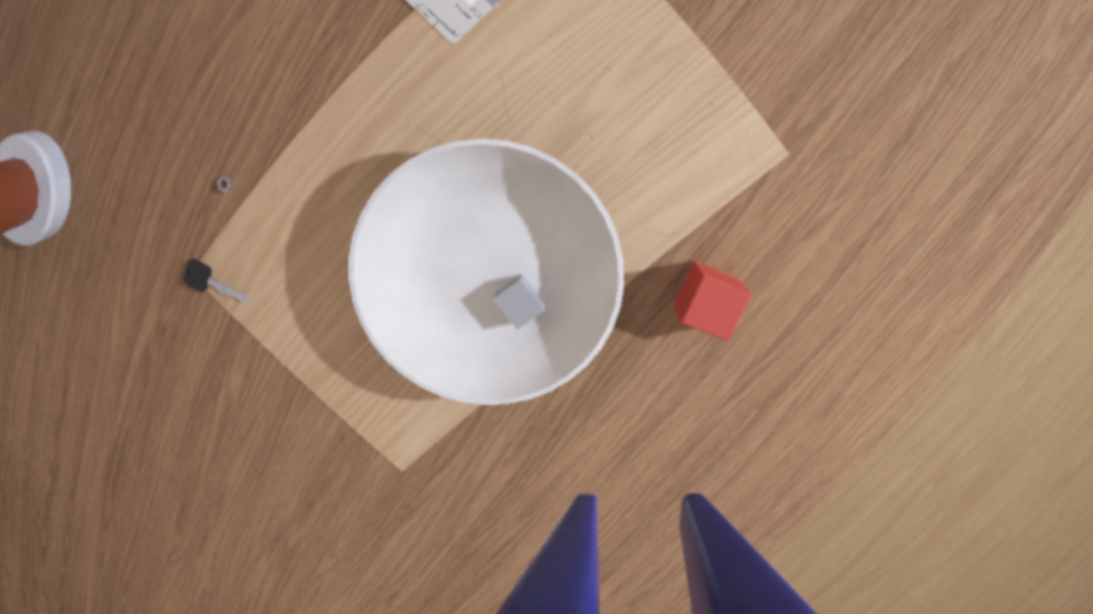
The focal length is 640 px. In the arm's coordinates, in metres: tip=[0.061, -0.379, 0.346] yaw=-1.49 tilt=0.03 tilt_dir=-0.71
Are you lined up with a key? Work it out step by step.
Key: pixel (205, 279)
Where the gripper would land: (595, 218)
Error right in the image ≈ -0.275 m
Error up in the image ≈ -0.033 m
Image right, in the arm's axes = (cos(yaw), sin(yaw)) = (cos(-1.49), sin(-1.49)) = (0.081, -0.997)
Image up, in the arm's axes = (-sin(yaw), cos(yaw)) = (0.997, 0.081)
Move = error right × image right + error up × image up = -0.275 × (0.081, -0.997) + (-0.033) × (0.997, 0.081) = (-0.055, 0.272) m
Goal = tip + move = (0.061, -0.379) + (-0.055, 0.272) = (0.006, -0.107) m
Distance to move = √((-0.055)² + 0.272²) = 0.278 m
Lined up (within 0.02 m)? 0.278 ≥ 0.02, so no
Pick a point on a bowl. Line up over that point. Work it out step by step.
Bowl: pixel (470, 251)
Where the gripper would land: (595, 218)
Error right in the image ≈ -0.077 m
Error up in the image ≈ -0.025 m
Image right, in the arm's axes = (cos(yaw), sin(yaw)) = (cos(-1.49), sin(-1.49)) = (0.081, -0.997)
Image up, in the arm's axes = (-sin(yaw), cos(yaw)) = (0.997, 0.081)
Move = error right × image right + error up × image up = -0.077 × (0.081, -0.997) + (-0.025) × (0.997, 0.081) = (-0.031, 0.075) m
Goal = tip + move = (0.061, -0.379) + (-0.031, 0.075) = (0.030, -0.304) m
Distance to move = √((-0.031)² + 0.075²) = 0.081 m
Lined up to begin with (within 0.02 m)? 0.081 ≥ 0.02, so no
